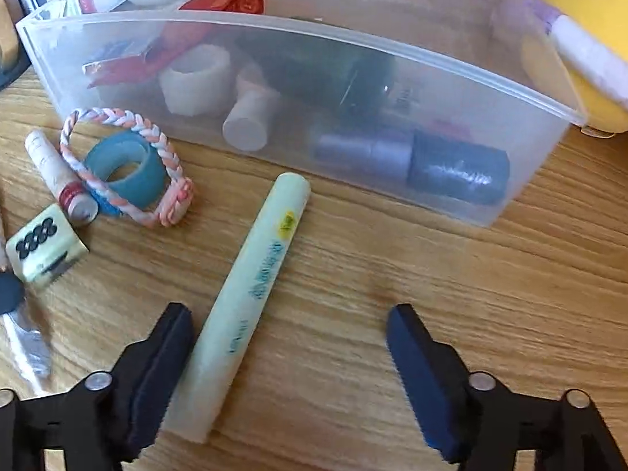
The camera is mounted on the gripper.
Input: Is the pale green tube seen at 248,301 small enough across to fit a 3cm opening? Answer yes or no.
Output: Yes
Input: What distance separates the pale green tube seen at 248,301 from the camera? In centimeters, please.
Output: 11.5cm
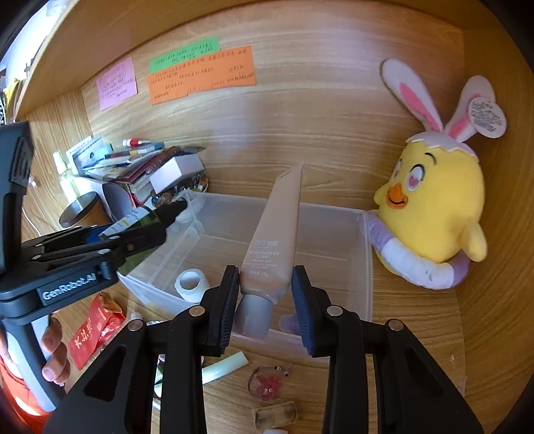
Input: Is the beige cream tube seen at 279,230 small enough across to fit a 5.7cm opening? Answer yes or no.
Output: Yes
Input: What distance separates the white tape roll seen at 192,284 from the camera? In centimeters, please.
Output: 22.8cm
